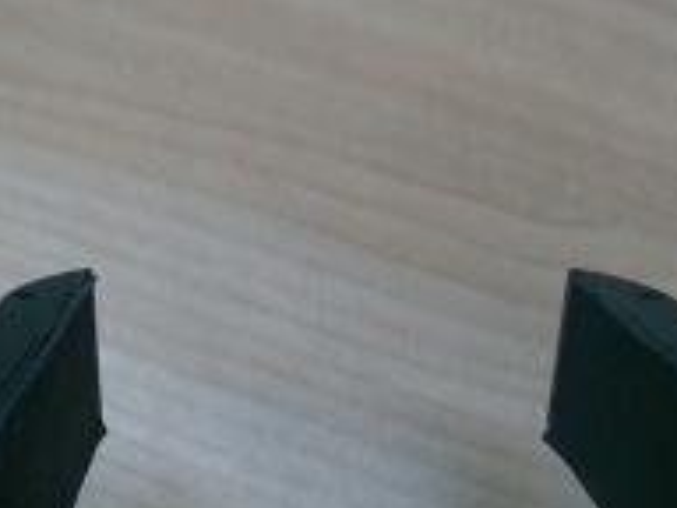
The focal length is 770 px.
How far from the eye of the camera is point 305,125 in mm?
171

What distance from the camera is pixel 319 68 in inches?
7.07

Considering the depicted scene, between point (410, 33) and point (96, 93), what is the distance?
7.6 centimetres

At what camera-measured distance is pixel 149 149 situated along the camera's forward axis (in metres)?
0.166

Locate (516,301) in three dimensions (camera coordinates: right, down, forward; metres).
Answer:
(0.034, 0.009, 0.150)

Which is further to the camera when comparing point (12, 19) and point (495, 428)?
point (12, 19)

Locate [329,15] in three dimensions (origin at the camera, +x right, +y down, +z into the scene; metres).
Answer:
(-0.003, -0.058, 0.189)

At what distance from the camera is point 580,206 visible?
0.162 metres

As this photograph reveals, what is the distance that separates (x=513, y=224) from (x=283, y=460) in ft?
0.219

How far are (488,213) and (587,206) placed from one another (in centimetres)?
2.0

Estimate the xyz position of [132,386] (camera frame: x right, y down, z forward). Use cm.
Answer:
(-3.8, 2.4, 13.7)

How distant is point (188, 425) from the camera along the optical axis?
0.134 metres

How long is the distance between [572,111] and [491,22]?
0.031 m

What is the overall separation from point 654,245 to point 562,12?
0.066 m

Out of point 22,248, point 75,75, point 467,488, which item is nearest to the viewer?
point 467,488

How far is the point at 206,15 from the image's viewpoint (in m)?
0.188

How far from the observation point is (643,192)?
164mm

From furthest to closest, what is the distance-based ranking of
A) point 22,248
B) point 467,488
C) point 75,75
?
point 75,75 → point 22,248 → point 467,488

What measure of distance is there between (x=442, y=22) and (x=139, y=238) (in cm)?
9.0

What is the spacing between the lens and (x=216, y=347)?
5.60 inches

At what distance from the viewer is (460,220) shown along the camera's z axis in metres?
0.159

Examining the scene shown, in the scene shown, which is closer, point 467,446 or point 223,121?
point 467,446
